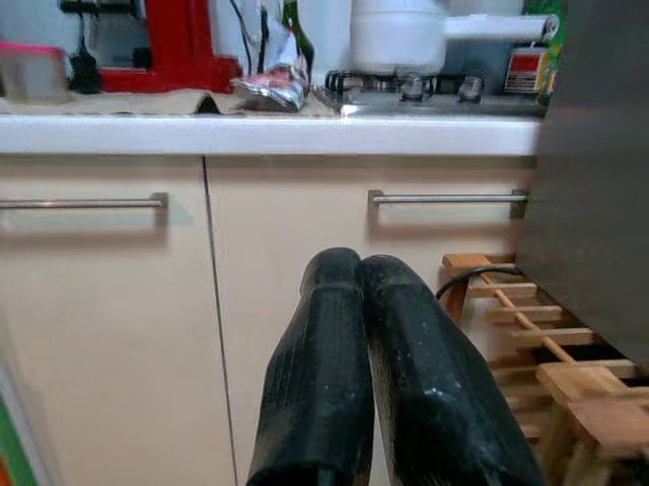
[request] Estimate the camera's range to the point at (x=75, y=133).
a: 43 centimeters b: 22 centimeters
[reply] a: 43 centimeters
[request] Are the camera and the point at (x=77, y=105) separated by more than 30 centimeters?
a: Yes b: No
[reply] a: Yes
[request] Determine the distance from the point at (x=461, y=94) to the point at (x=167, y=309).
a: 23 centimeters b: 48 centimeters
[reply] b: 48 centimeters
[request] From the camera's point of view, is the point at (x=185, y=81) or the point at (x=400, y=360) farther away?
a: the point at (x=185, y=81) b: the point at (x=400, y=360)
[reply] a: the point at (x=185, y=81)
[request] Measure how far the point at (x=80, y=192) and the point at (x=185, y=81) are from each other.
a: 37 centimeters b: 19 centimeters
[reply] a: 37 centimeters
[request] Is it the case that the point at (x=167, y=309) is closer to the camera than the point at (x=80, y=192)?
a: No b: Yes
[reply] a: No
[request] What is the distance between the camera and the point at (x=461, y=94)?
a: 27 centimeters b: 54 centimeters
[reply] b: 54 centimeters
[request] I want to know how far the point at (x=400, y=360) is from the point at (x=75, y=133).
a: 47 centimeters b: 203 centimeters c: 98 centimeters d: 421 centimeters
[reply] a: 47 centimeters
